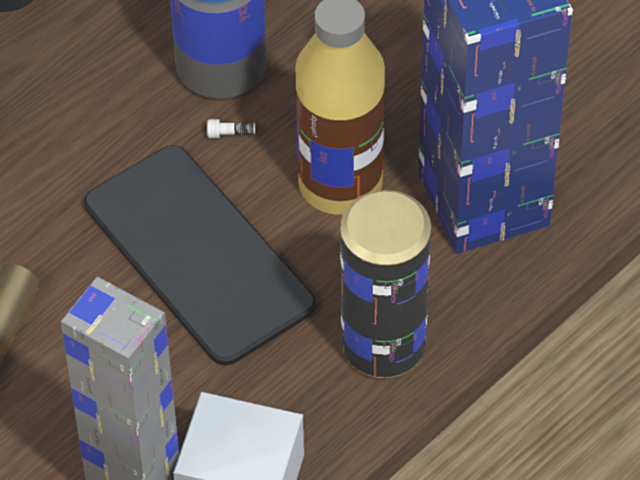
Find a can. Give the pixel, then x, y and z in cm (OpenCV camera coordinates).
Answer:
(384, 283), at (3.8, 2.6, 164.2)

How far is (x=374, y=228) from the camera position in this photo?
1.634m

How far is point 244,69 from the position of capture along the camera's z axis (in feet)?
6.014

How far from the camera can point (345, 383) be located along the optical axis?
1.731 m

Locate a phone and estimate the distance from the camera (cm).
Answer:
[199, 254], 177.7 cm

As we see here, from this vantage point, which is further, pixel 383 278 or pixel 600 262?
pixel 600 262

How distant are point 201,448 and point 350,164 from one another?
222 millimetres

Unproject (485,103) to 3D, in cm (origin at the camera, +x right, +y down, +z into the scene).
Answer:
(9.8, -8.1, 166.1)

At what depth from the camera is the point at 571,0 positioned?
6.244ft

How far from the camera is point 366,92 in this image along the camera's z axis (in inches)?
67.24

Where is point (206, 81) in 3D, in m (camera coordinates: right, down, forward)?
(-0.075, -0.104, 1.837)

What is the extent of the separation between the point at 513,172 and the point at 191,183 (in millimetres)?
217

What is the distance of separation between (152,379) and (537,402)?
1.215m

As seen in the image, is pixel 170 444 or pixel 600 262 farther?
pixel 600 262

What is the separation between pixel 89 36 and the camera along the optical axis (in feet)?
6.198

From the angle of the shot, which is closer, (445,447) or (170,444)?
(170,444)

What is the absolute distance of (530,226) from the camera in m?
1.789

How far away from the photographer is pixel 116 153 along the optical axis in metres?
1.833

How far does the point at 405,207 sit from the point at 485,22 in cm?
12.0
